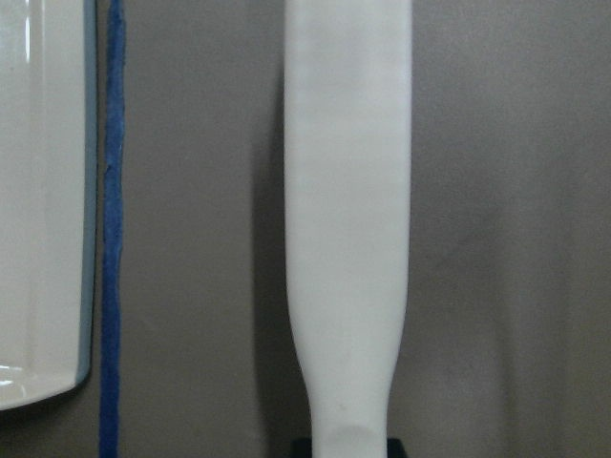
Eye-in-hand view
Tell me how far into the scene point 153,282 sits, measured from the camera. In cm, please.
21.6
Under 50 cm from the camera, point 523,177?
Yes
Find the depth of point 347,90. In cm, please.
11.7
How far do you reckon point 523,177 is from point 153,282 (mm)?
184
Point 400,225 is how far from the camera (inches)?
4.7
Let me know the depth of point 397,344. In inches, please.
4.8
